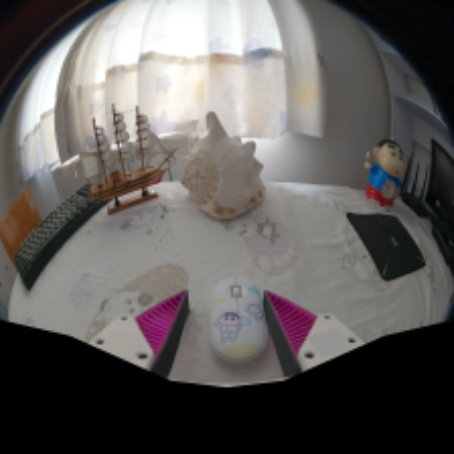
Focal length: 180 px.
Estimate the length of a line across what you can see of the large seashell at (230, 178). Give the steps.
True size ≈ 18.3 cm
Endpoints: (191, 150), (261, 200)
Size in the image = √((261 - 191)² + (200 - 150)²) = 86 px
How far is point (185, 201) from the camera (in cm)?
38.8
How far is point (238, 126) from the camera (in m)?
0.517
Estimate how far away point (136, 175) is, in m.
0.343
